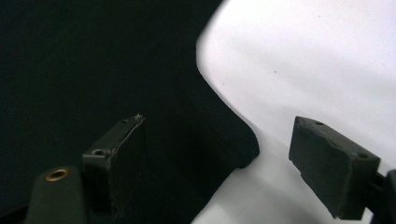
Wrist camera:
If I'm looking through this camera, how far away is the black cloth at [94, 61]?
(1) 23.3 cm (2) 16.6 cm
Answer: 2
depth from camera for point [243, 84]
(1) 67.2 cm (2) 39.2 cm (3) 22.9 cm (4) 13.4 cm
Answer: 4
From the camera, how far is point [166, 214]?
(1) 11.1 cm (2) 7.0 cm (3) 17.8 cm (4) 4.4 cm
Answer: 1
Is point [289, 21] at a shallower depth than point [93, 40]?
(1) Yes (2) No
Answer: 1
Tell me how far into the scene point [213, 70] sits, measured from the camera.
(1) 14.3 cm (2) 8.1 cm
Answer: 1
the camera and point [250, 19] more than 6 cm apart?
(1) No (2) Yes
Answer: 2
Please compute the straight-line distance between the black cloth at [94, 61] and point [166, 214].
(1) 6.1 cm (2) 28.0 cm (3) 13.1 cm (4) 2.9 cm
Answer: 3
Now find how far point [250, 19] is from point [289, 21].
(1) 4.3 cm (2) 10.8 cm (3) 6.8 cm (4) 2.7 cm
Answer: 4
